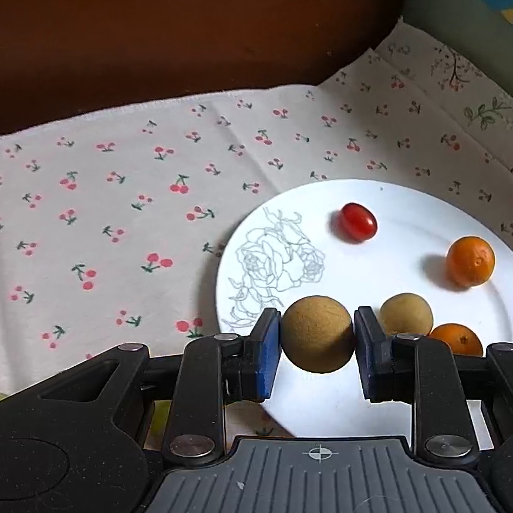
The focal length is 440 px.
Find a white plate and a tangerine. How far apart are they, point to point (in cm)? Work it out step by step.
White plate: at (286, 253), depth ≈ 25.3 cm
Tangerine: at (472, 258), depth ≈ 25.4 cm
Difference in the image plane ≈ 11.2 cm
Depth difference = 25.4 - 25.3 = 0.1 cm
Straight-line distance = sqrt(difference in the image plane^2 + depth difference^2) = sqrt(11.2^2 + 0.1^2) = 11.2 cm
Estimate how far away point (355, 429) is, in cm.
18.0
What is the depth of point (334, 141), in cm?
36.3
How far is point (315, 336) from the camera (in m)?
0.133
